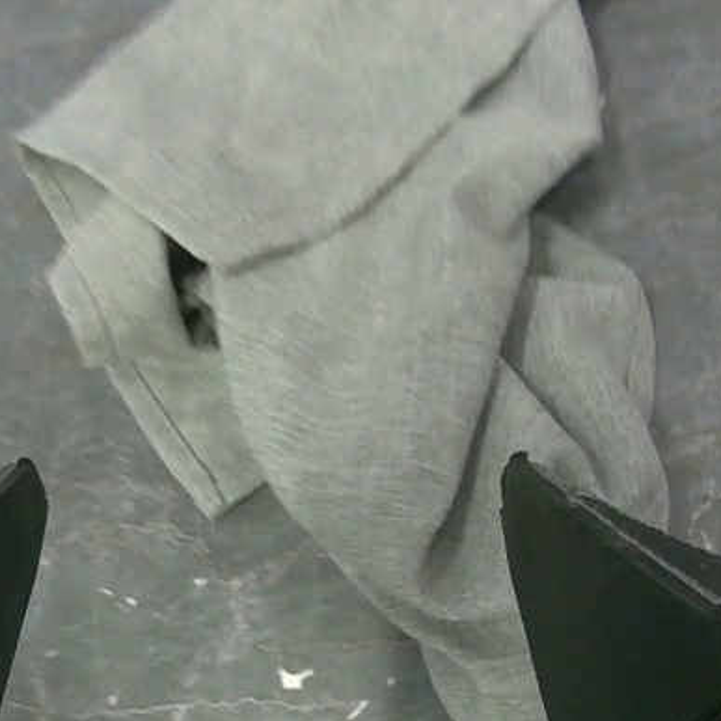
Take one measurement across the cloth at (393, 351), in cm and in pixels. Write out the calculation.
True size ≈ 19.4 cm
Edges: (113, 379), (649, 327)
Apparent size = √((649 − 113)² + (379 − 327)²) = 539 px
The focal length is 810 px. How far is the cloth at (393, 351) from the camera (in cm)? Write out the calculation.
Depth = focal length × true size ÷ apparent size = 810 × 19.4 ÷ 539 = 29.2 cm
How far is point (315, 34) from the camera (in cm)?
32.2
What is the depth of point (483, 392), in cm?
22.3
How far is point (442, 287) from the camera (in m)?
0.234
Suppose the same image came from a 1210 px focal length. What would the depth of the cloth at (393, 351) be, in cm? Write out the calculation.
Depth = focal length × true size ÷ apparent size = 1210 × 19.4 ÷ 539 = 43.6 cm
